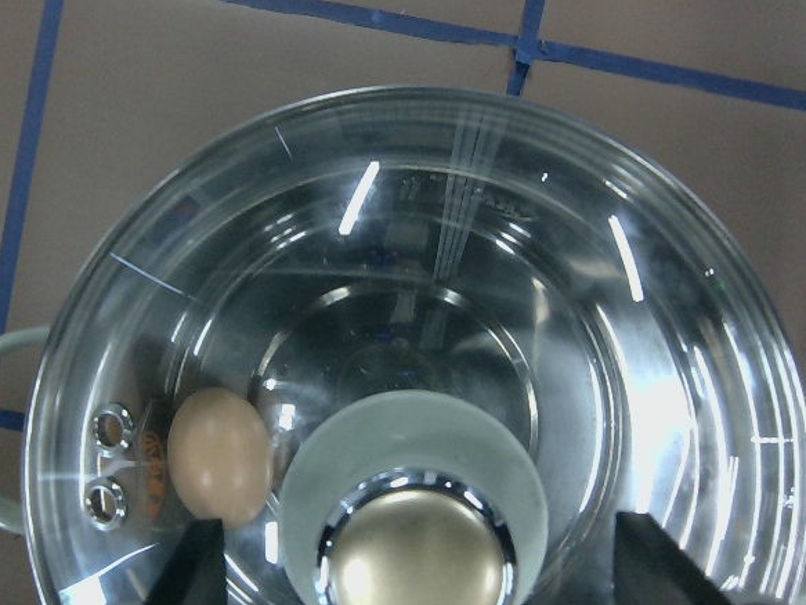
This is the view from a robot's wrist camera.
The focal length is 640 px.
Query: Am I, at my fingertips, closer than 26 centimetres to the egg at pixel (217,442)? Reply YES or NO.
Result: YES
